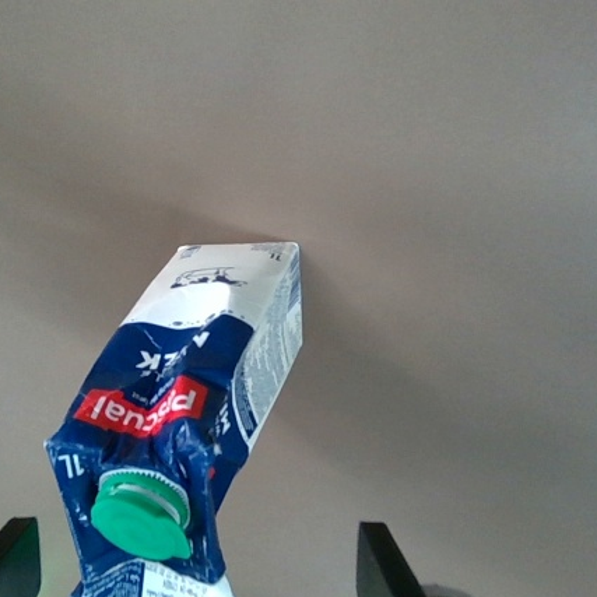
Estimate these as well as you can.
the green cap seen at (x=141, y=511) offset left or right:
1.9 cm to the left.
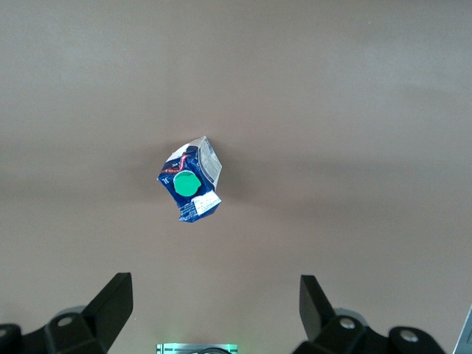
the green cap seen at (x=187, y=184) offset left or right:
5.2 cm to the left.
